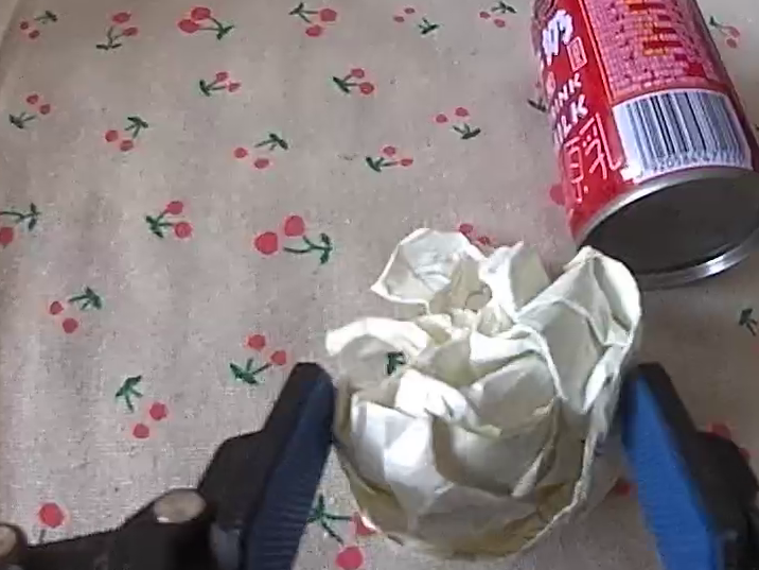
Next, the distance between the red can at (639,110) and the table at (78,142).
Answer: They're about 5.7 in apart.
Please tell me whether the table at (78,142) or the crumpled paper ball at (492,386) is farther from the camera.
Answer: The table is the farther one.
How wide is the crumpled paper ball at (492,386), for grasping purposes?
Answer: I'd estimate 1.9 in.
